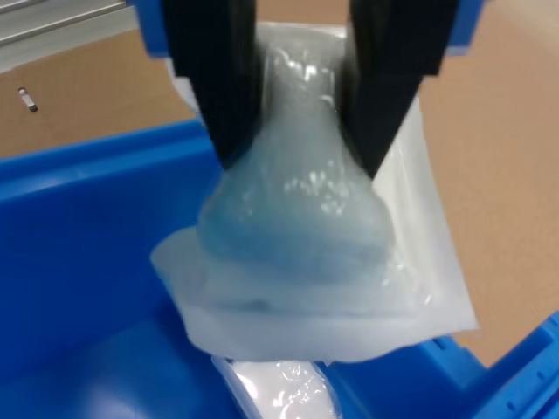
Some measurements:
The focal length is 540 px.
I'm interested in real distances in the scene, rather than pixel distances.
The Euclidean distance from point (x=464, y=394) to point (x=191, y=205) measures 5.5 inches.
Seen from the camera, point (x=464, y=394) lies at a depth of 9.1 inches.
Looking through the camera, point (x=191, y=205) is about 8.4 inches away.
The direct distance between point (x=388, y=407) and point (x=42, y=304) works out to 6.6 inches.
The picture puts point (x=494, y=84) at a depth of 17.7 inches.
